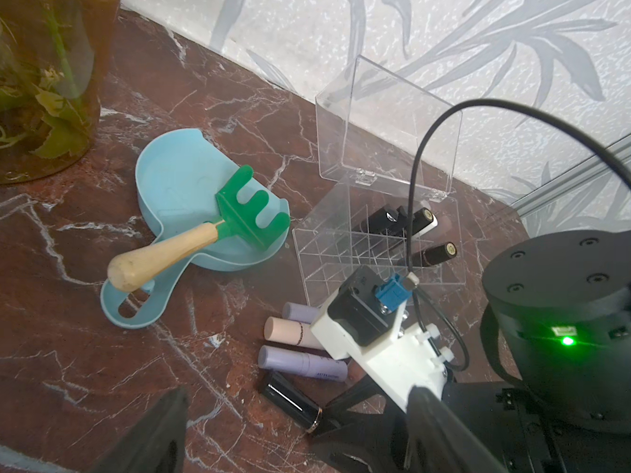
Question: Kindly provide the distance between the spot at pixel 300,384 and the spot at pixel 534,423. Use mm.
Answer: The estimated distance from the spot at pixel 534,423 to the spot at pixel 300,384 is 167 mm.

Question: The spot at pixel 300,384 closer than the spot at pixel 235,97?
Answer: yes

Question: Which sits closer to the camera, the spot at pixel 363,424 or the spot at pixel 596,124, in this frame?
Answer: Between the spot at pixel 596,124 and the spot at pixel 363,424, the nearer to the camera turns out to be the spot at pixel 363,424.

Question: Let me know the depth of the spot at pixel 534,423. Use mm.
Answer: The range from the camera to the spot at pixel 534,423 is 167 mm.

Question: Compute the depth difference, the spot at pixel 556,225 minus the spot at pixel 46,233. Use mm.
Answer: With the spot at pixel 46,233 set to zero depth, the spot at pixel 556,225 sits at 596 mm.

Question: The spot at pixel 235,97 to the spot at pixel 596,124, how far? Use mm.
Answer: The segment joining the spot at pixel 235,97 and the spot at pixel 596,124 has a length of 738 mm.

Question: The spot at pixel 46,233 to the spot at pixel 363,424, how far? Use mm.
Answer: Measured in 3D, the distance from the spot at pixel 46,233 to the spot at pixel 363,424 is 251 mm.

